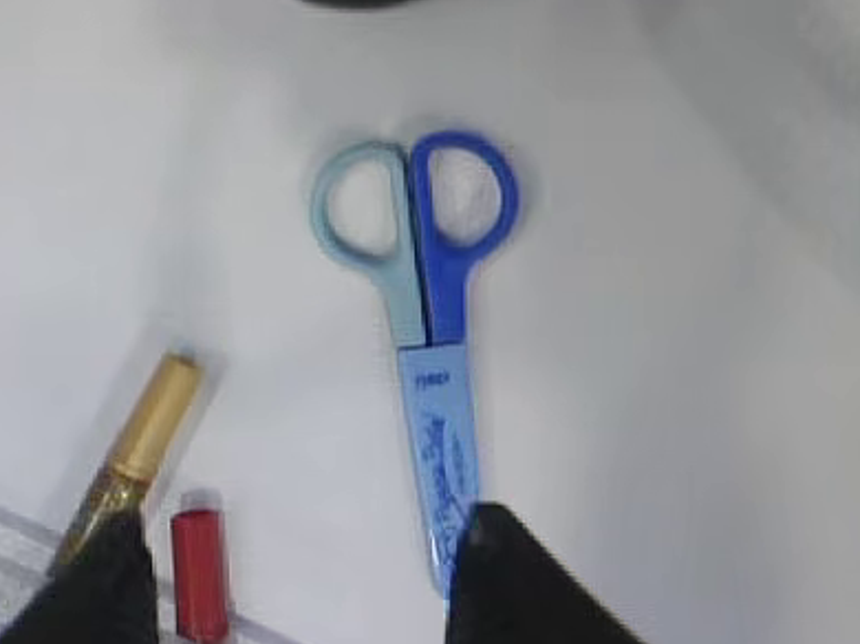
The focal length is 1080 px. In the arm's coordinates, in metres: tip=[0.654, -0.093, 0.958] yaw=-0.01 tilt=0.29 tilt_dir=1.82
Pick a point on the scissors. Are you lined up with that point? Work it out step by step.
Scissors: at (422, 276)
Going straight down, the gripper lands at: (331, 316)
Gap right in the image ≈ 0.023 m
Gap up in the image ≈ 0.011 m
Image right, in the arm's axes = (cos(yaw), sin(yaw)) = (cos(-0.01), sin(-0.01)) = (1.000, -0.010)
Image up, in the arm's axes = (-sin(yaw), cos(yaw)) = (0.010, 1.000)
Move = gap right × image right + gap up × image up = 0.023 × (1.000, -0.010) + 0.011 × (0.010, 1.000) = (0.023, 0.011) m
New position = tip + move = (0.654, -0.093) + (0.023, 0.011) = (0.677, -0.082) m
Distance to move = √(0.023² + 0.011²) = 0.025 m
Lined up (within 0.02 m)? 0.025 ≥ 0.02, so no
